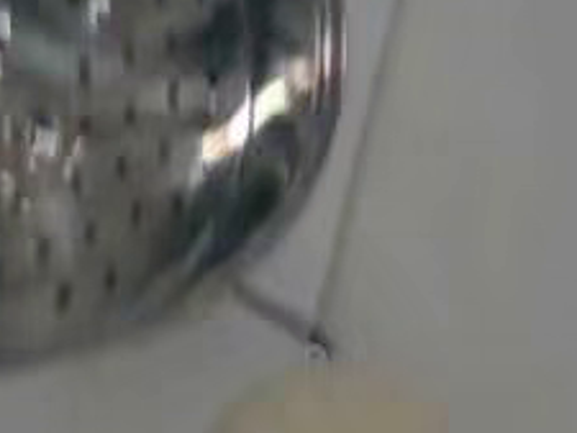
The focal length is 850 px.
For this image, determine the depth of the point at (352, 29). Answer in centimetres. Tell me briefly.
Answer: In this image, the depth of the point at (352, 29) is roughly 69.5 centimetres.
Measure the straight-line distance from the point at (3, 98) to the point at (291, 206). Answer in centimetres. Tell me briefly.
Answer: Measured point to point, the point at (3, 98) and the point at (291, 206) are 13.5 centimetres apart.
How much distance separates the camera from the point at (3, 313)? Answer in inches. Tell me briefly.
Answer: The point at (3, 313) is at a depth of 14.0 inches.
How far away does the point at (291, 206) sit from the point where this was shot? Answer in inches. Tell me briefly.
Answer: Relative to the camera, the point at (291, 206) sits at a depth of 14.0 inches.
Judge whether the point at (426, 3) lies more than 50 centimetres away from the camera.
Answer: Yes.
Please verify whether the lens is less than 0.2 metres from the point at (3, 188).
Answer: No.
